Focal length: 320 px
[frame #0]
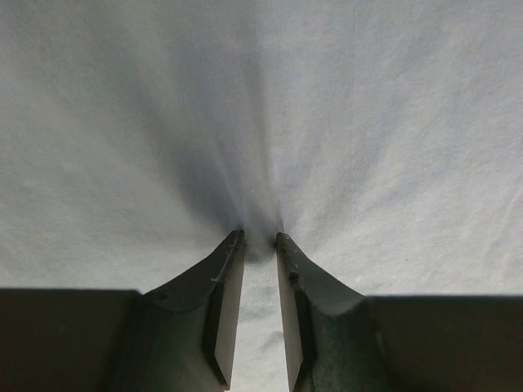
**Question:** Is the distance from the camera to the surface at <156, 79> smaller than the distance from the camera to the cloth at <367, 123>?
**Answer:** yes

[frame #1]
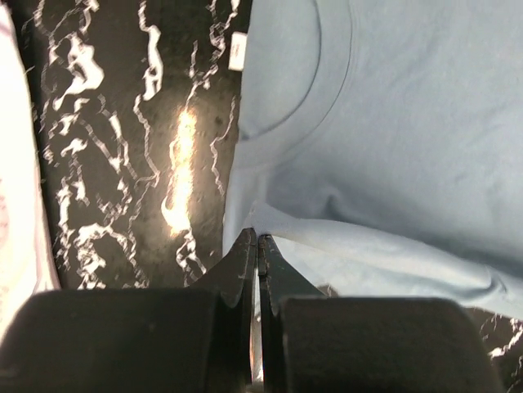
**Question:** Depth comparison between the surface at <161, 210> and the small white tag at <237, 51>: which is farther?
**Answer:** the surface at <161, 210>

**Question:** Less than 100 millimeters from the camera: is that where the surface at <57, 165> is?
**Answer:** no

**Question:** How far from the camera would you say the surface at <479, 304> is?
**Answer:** roughly 291 millimeters

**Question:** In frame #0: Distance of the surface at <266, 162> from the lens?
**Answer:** roughly 131 millimeters

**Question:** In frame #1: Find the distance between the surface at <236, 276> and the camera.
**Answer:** roughly 91 millimeters

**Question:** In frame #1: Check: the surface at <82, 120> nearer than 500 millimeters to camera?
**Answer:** yes

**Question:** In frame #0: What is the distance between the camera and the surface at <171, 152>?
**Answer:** roughly 122 millimeters

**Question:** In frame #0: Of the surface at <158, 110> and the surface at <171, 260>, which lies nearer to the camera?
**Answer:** the surface at <158, 110>

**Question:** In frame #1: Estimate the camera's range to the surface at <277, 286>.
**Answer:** roughly 83 millimeters

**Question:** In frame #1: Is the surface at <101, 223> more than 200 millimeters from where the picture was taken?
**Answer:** yes

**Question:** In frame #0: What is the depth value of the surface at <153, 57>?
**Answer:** roughly 104 millimeters

